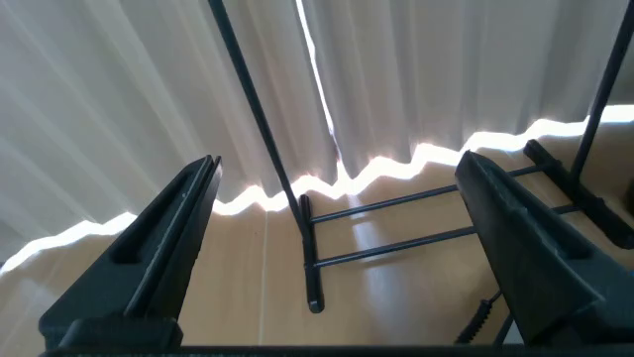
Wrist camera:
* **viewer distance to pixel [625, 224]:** 76.6cm
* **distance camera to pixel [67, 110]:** 97.2cm
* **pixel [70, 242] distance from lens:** 135.4cm
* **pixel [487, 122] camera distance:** 108.4cm
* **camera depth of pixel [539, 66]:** 94.2cm
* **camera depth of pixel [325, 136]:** 105.6cm
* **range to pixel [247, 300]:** 94.3cm
